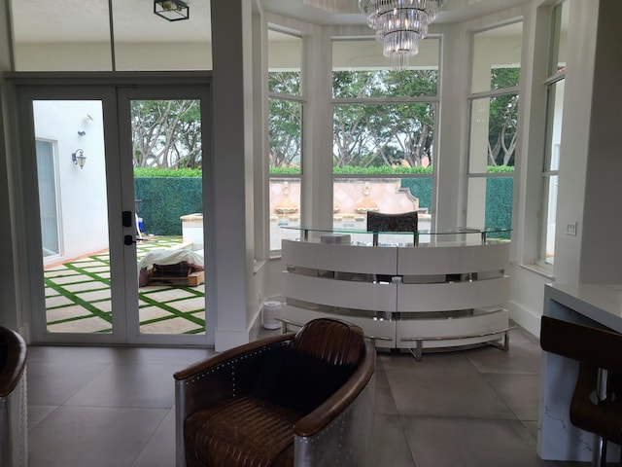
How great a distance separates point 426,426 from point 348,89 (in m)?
4.41

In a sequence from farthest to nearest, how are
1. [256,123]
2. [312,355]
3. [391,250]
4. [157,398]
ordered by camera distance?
[256,123] > [391,250] > [157,398] > [312,355]

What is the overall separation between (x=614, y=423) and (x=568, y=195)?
103 inches

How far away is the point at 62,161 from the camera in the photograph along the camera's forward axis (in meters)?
3.95

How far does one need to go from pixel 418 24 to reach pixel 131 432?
3842mm

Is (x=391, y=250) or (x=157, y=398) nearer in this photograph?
(x=157, y=398)

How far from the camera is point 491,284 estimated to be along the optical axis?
3875 mm

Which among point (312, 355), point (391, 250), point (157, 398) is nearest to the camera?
point (312, 355)

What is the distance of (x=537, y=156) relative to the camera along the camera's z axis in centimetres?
474

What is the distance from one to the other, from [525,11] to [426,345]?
3.95 meters

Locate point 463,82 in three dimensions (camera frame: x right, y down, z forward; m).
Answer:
(1.99, -1.98, 5.50)

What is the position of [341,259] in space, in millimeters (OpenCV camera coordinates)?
(278, 234, 3816)

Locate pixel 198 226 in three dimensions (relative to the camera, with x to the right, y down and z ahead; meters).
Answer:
(-1.06, -0.07, 3.97)

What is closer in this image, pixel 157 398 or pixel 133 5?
pixel 157 398

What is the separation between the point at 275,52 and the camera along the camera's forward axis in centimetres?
538

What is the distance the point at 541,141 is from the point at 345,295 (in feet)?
9.60

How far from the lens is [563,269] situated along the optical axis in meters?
3.87

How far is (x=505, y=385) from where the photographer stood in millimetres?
3301

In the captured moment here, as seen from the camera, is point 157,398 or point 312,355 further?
point 157,398

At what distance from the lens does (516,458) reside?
2393 millimetres

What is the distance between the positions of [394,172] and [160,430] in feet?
14.3

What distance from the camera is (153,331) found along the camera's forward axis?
4105 mm

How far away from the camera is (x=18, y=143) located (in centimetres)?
389
